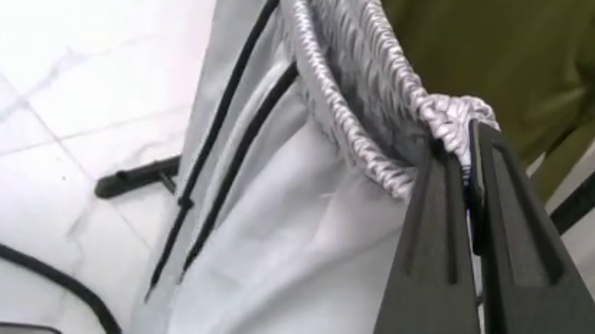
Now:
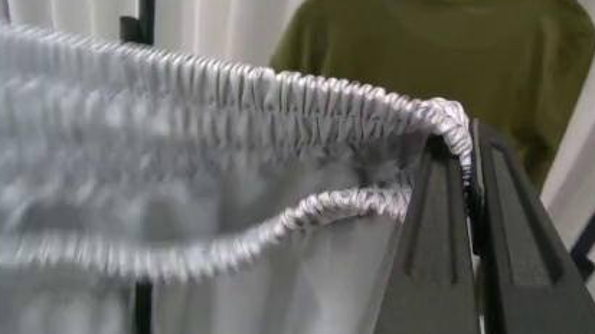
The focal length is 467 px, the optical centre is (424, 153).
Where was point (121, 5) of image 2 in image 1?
out of view
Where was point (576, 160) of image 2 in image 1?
out of view
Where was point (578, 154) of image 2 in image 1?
out of view
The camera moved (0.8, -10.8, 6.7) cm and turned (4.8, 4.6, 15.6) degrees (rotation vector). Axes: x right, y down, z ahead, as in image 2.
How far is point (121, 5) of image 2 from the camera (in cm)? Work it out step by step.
Match in image 1: out of view, so can't triangulate
Depth ≈ 146.0 cm
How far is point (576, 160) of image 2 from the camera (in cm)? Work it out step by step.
Match in image 1: out of view, so can't triangulate
Depth ≈ 111.0 cm
